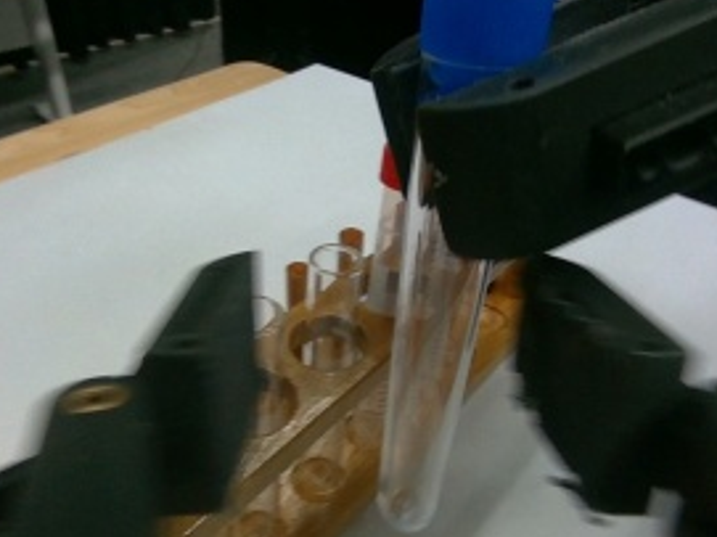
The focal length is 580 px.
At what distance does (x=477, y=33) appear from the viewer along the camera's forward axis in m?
0.073

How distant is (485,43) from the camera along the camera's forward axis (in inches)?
2.87

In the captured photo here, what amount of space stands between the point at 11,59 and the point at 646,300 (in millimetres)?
2225

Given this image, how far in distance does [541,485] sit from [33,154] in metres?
0.422

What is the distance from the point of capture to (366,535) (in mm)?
209

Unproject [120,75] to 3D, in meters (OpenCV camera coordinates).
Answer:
(-0.863, -0.699, 2.054)

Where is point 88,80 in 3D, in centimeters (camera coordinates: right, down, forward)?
(-95.2, -66.2, 199.3)

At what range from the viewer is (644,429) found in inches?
2.82

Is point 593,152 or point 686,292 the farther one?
point 686,292

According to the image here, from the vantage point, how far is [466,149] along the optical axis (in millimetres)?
68

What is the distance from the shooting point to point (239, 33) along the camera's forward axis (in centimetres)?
144.0

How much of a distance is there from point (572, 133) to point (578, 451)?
0.043 meters

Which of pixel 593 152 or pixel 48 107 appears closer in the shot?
pixel 593 152

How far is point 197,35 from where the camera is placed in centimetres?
243.3

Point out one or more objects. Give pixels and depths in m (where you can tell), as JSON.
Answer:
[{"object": "wooden rack", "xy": [329, 488], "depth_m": 0.205}, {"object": "red-capped tube", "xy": [387, 170]}, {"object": "blue-capped tube", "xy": [432, 358]}]

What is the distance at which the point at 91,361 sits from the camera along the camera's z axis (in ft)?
0.852

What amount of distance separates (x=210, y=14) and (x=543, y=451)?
104.41 inches

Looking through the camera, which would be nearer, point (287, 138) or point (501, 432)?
point (501, 432)
